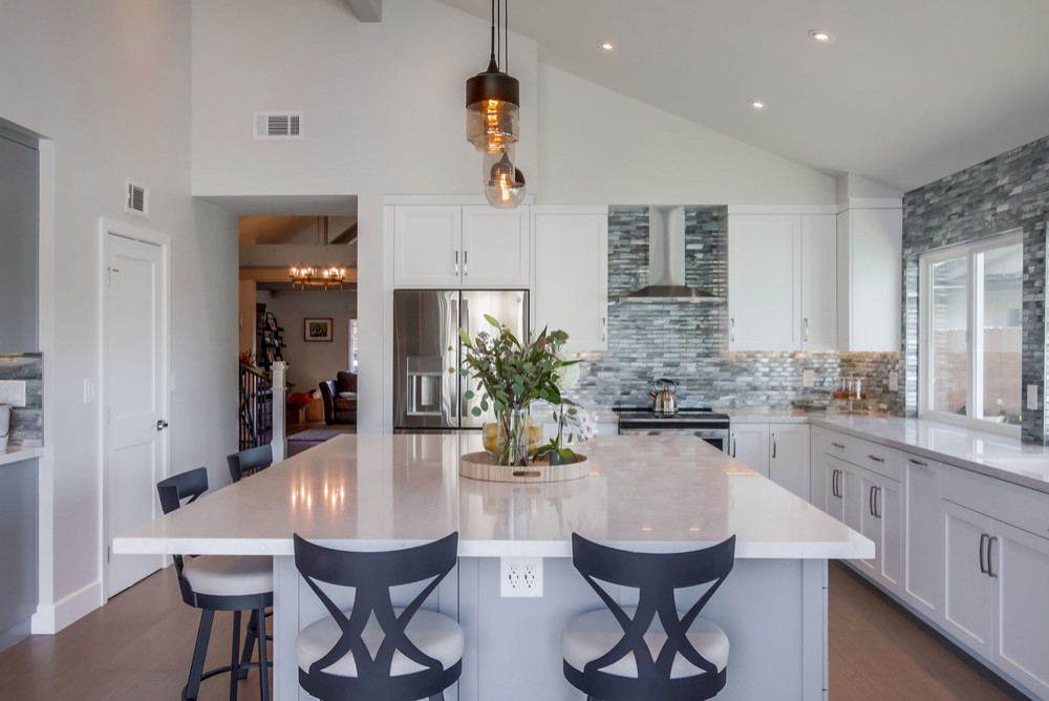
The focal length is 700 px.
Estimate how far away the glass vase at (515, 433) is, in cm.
257.8
